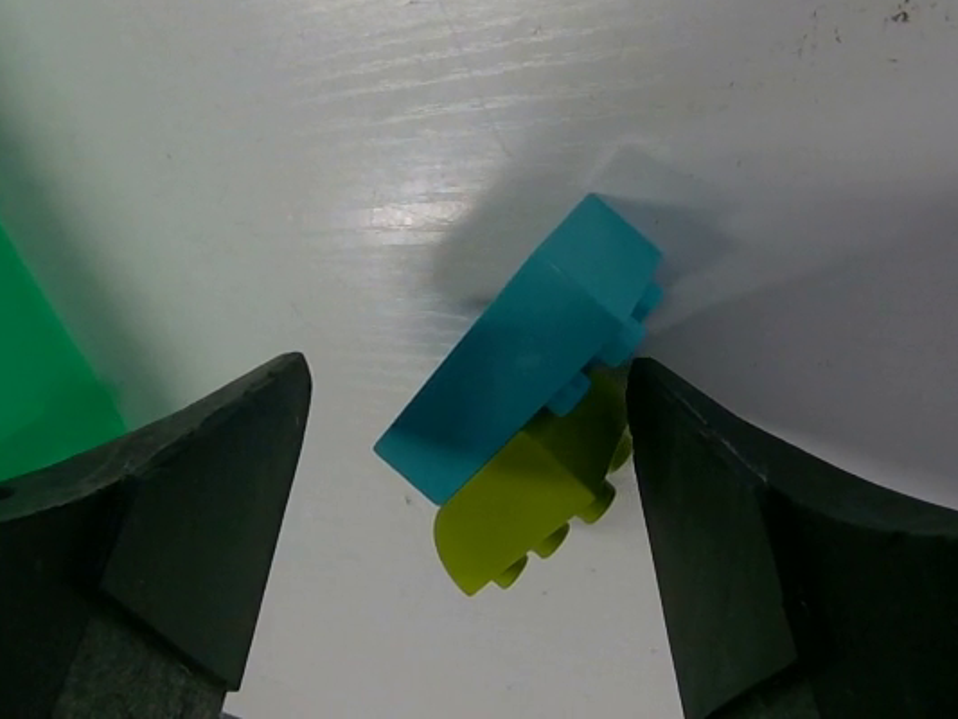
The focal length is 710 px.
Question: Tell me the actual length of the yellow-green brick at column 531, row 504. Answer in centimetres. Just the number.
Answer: 5.0

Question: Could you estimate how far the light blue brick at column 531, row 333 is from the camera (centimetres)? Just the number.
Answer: 12.1

